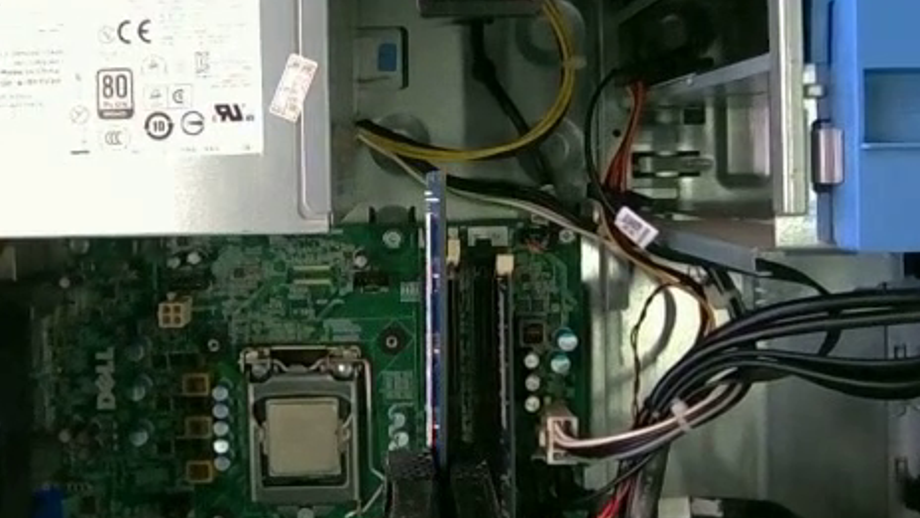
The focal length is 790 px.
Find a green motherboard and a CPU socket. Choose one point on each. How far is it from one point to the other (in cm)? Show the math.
Green motherboard: pixel (230, 380), depth ≈ 32.8 cm
CPU socket: pixel (306, 405), depth ≈ 32.4 cm
Difference in the image plane ≈ 3.3 cm
Depth difference = 32.8 − 32.4 = 0.4 cm
Straight-line distance = √(difference in the image plane² + depth difference²) = √(3.3² + 0.4²) = 3.3 cm
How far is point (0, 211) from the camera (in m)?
0.189
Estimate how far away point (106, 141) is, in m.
0.188
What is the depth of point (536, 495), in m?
0.317
